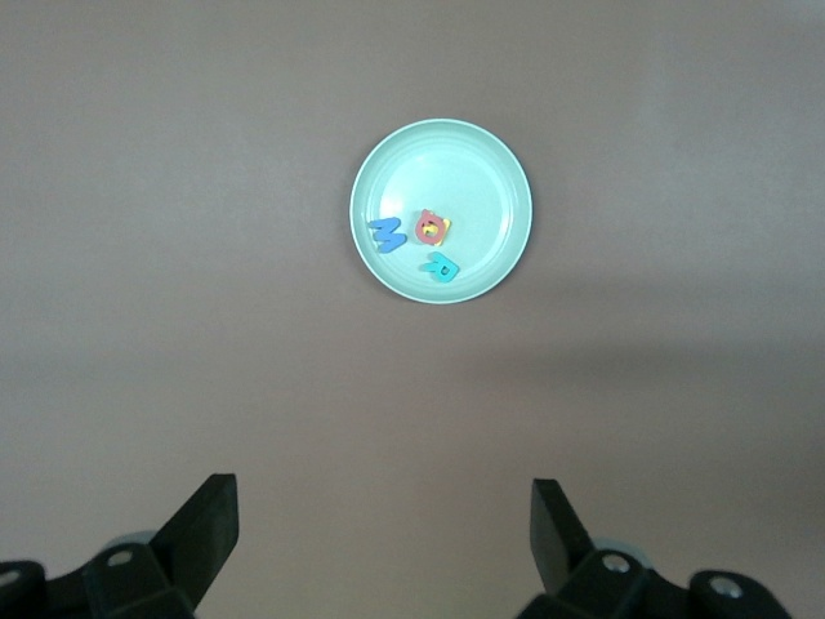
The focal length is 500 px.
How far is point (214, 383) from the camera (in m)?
0.61
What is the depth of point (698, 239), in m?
0.57
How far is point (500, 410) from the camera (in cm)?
60.7
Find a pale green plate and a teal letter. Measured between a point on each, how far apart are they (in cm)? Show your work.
Pale green plate: pixel (477, 169), depth ≈ 55.8 cm
Teal letter: pixel (441, 268), depth ≈ 56.9 cm
Gap in the image plane ≈ 11.7 cm
Depth gap = 56.9 − 55.8 = 1.1 cm
Distance = √(gap in the image plane² + depth gap²) = √(11.7² + 1.1²) = 11.8 cm
